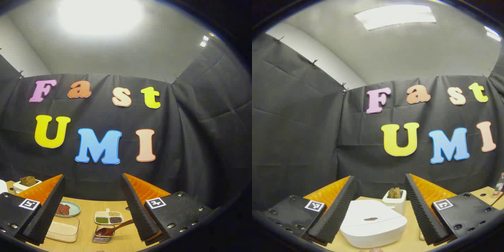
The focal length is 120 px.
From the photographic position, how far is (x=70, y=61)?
1.89 m

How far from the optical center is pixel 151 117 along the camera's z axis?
987 mm

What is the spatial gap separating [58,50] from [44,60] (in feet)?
1.61

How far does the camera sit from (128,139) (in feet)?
2.88

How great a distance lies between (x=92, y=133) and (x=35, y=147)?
1.637ft

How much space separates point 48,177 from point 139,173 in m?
0.73

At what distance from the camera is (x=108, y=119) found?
2.969 feet

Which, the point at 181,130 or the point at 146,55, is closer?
the point at 181,130

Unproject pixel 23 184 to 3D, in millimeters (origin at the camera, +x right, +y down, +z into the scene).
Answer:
(-534, 388, 340)

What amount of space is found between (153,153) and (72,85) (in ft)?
3.31

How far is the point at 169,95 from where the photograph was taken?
1104mm

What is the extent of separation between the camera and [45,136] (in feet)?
2.37

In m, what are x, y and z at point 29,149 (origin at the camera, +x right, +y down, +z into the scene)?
(-0.770, 0.226, 0.651)

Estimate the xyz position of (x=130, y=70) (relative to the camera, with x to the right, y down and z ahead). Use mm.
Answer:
(208, -1424, 2287)

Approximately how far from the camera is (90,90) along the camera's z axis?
0.96 m

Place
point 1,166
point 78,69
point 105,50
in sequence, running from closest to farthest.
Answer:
point 1,166 < point 105,50 < point 78,69

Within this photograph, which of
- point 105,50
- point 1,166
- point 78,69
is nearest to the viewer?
point 1,166

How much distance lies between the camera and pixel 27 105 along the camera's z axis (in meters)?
0.74

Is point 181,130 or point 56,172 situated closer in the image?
point 56,172

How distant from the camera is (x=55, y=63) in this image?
1.82 meters

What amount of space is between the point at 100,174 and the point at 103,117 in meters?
0.51

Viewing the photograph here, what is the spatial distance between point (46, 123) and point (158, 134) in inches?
37.49
